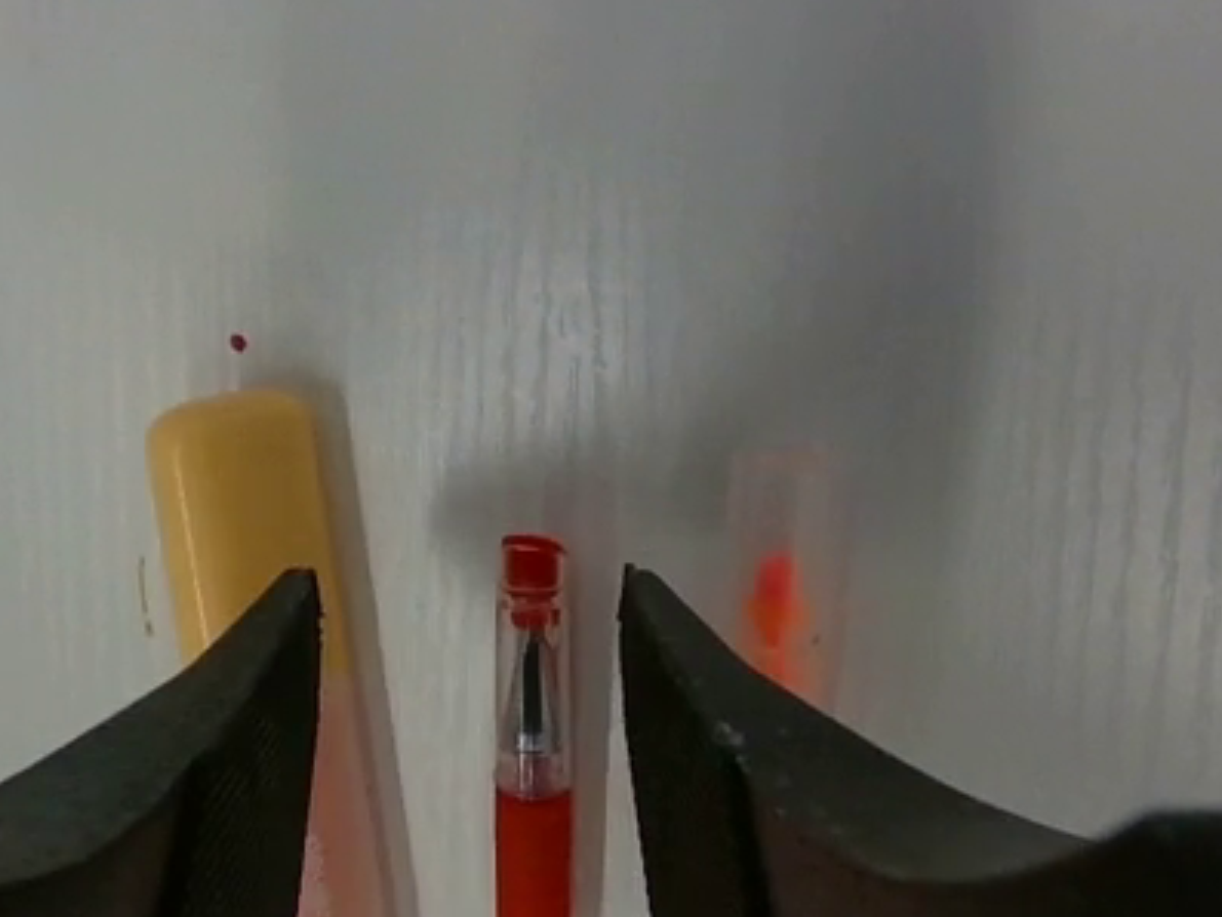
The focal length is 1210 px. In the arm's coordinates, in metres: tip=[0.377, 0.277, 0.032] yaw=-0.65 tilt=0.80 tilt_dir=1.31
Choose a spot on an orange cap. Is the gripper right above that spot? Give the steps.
Orange cap: pixel (244, 540)
Where the gripper would land: (516, 565)
Error right in the image ≈ -0.036 m
Error up in the image ≈ 0.003 m
Image right, in the arm's axes = (cos(yaw), sin(yaw)) = (cos(-0.65), sin(-0.65)) = (0.796, -0.605)
Image up, in the arm's axes = (-sin(yaw), cos(yaw)) = (0.605, 0.796)
Move = error right × image right + error up × image up = -0.036 × (0.796, -0.605) + 0.003 × (0.605, 0.796) = (-0.027, 0.024) m
Target = tip + move = (0.377, 0.277) + (-0.027, 0.024) = (0.350, 0.301) m
Distance to move = √((-0.027)² + 0.024²) = 0.036 m
Lined up (within 0.02 m)? 0.036 ≥ 0.02, so no
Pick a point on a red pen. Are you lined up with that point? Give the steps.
Red pen: pixel (534, 875)
Where the gripper would land: (516, 565)
Error right in the image ≈ 0.004 m
Error up in the image ≈ -0.043 m
Image right, in the arm's axes = (cos(yaw), sin(yaw)) = (cos(-0.65), sin(-0.65)) = (0.796, -0.605)
Image up, in the arm's axes = (-sin(yaw), cos(yaw)) = (0.605, 0.796)
Move = error right × image right + error up × image up = 0.004 × (0.796, -0.605) + (-0.043) × (0.605, 0.796) = (-0.023, -0.037) m
Target = tip + move = (0.377, 0.277) + (-0.023, -0.037) = (0.354, 0.240) m
Distance to move = √((-0.023)² + (-0.037)²) = 0.044 m
Lined up (within 0.02 m)? 0.044 ≥ 0.02, so no
